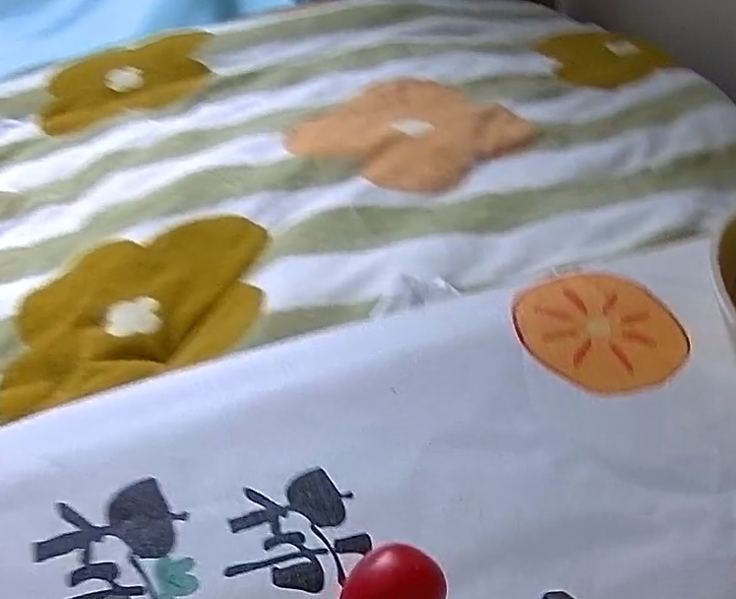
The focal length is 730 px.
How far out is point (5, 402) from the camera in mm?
587

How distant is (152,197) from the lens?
0.790 metres

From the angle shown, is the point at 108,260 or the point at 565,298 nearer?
the point at 565,298

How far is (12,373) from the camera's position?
615 millimetres

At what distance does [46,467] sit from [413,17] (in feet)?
3.451

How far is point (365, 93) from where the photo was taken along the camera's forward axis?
3.142ft

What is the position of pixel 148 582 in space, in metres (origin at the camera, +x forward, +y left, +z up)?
(0.240, 0.079, -0.099)

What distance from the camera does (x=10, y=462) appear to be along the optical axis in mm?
286

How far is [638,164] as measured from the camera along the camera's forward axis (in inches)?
32.07

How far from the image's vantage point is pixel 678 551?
24.3 cm

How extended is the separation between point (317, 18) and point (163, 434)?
1.008m

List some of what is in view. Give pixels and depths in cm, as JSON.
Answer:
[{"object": "white persimmon-print cloth", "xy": [509, 437], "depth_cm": 28.7}, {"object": "flowered striped quilt", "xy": [174, 221], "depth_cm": 74.5}]

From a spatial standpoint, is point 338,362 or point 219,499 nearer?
point 219,499

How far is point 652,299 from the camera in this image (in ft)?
1.154

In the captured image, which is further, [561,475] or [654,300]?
[654,300]

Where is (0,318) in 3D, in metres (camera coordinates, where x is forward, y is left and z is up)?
(0.670, 0.365, -0.007)

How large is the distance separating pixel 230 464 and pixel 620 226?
552 mm

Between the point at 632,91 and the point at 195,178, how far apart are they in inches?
23.26
